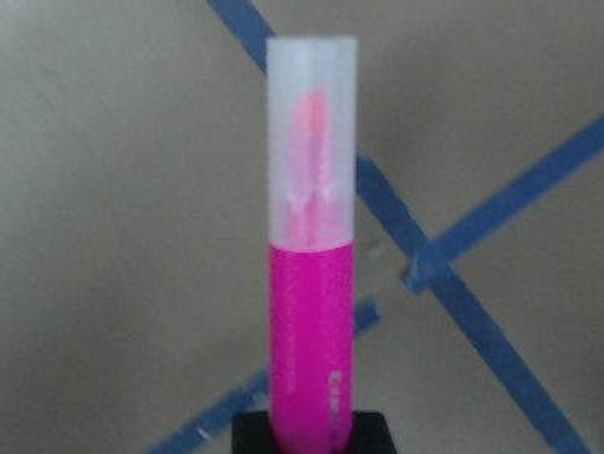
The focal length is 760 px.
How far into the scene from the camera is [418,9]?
225mm

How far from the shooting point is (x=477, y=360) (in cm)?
25.2

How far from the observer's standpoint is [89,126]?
0.729ft

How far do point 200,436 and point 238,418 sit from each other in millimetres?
98

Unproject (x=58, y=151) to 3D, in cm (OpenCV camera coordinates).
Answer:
(-7.3, -2.3, 22.3)

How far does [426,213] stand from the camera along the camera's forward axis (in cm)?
23.9

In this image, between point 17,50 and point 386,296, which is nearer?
point 17,50

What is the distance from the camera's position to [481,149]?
236 millimetres

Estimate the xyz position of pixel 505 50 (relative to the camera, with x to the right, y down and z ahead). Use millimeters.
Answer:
(61, -53, 230)

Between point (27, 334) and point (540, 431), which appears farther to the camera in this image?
point (540, 431)

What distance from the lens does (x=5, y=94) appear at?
0.714 ft

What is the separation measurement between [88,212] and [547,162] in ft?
0.463

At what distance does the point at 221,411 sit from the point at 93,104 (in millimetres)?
105

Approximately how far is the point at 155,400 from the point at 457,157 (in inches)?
4.77

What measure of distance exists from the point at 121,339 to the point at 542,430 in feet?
0.459

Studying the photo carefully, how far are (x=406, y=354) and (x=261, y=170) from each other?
75 mm

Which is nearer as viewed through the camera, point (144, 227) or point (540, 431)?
point (144, 227)

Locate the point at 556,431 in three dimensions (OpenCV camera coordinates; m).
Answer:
(0.083, 0.067, 0.260)

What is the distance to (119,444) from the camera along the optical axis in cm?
24.6

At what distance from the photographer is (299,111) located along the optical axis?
5.45 inches

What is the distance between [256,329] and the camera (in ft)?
0.793
